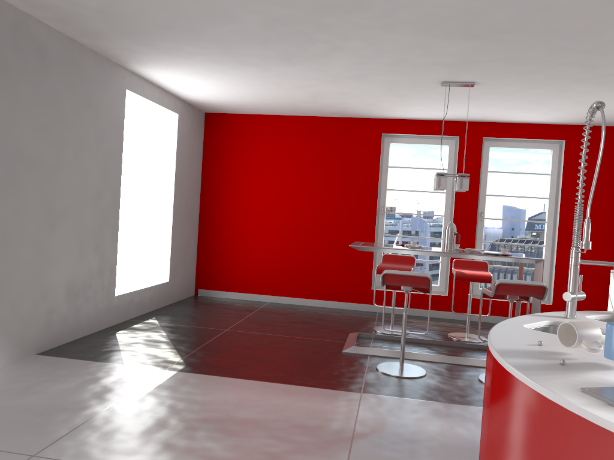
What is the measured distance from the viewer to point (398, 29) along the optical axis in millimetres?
3737

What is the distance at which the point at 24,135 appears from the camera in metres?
3.96

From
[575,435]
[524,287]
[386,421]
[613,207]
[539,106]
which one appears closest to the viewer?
[575,435]

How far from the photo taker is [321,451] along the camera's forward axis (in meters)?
2.83

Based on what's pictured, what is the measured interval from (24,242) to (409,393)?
310 centimetres

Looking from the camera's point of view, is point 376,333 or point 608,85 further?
point 376,333

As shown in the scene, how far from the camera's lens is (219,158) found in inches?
295

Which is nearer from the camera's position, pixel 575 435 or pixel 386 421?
pixel 575 435

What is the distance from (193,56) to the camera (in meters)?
4.73

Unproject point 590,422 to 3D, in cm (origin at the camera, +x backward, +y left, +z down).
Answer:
(-113, -60, 41)

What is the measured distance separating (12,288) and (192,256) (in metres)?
3.51

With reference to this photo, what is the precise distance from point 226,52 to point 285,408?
295 cm

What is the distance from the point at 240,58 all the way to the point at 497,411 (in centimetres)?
396

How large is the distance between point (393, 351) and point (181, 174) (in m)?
3.61

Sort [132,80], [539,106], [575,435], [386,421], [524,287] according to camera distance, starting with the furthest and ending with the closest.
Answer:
[539,106] → [132,80] → [524,287] → [386,421] → [575,435]

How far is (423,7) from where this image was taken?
3.33 meters

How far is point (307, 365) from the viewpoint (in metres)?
4.43

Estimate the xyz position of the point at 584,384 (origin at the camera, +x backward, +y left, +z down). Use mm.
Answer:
(-1330, -695, 388)

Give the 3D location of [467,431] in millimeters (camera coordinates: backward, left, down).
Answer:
(-3242, -982, 1230)

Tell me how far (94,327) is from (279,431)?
276 cm

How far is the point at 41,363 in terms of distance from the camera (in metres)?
4.04

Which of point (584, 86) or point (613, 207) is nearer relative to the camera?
point (584, 86)

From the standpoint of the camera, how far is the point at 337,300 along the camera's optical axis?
7.26 meters
